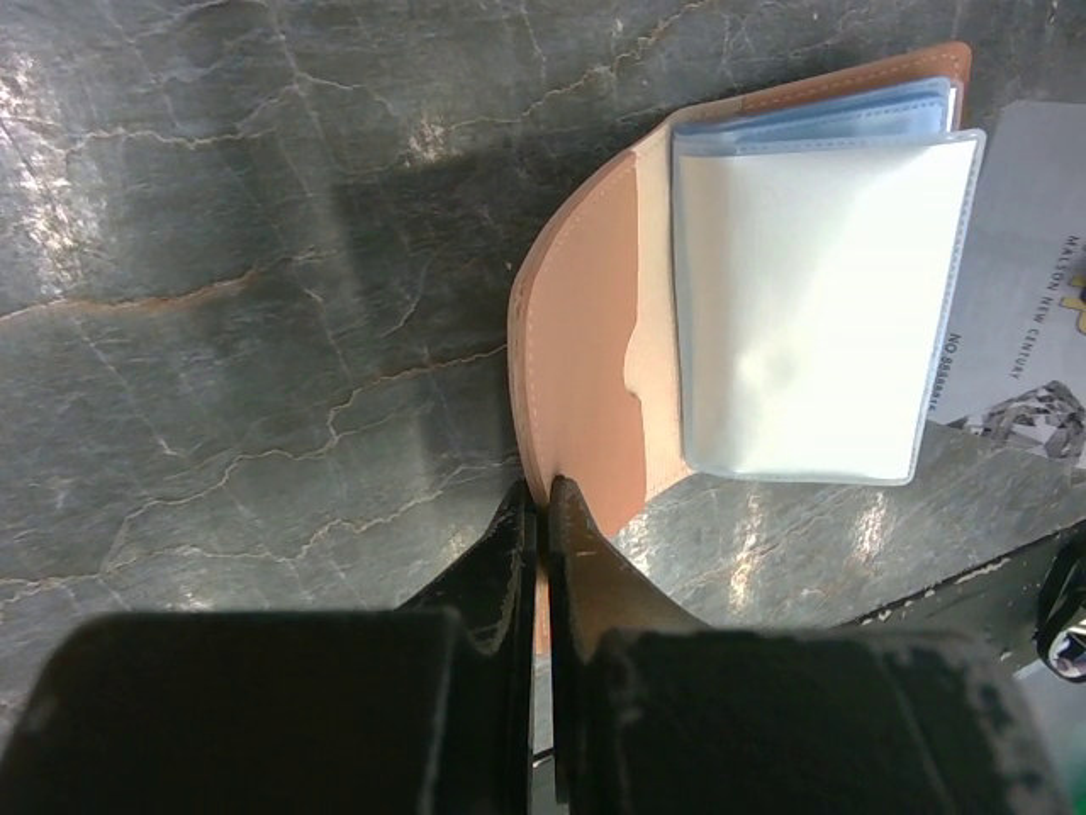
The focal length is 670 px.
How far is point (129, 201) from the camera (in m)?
0.12
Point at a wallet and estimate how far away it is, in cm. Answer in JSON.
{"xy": [594, 331], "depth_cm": 14.9}
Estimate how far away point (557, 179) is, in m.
0.15
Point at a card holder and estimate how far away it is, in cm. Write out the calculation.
Location: (817, 247)
Edge pixels: (676, 307), (947, 307)
Apparent size = 947 − 676 = 271 px
Physical size ≈ 6.1 cm
Distance = focal length × physical size ÷ apparent size = 670 × 6.1 ÷ 271 = 15.1 cm
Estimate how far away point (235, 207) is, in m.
0.12
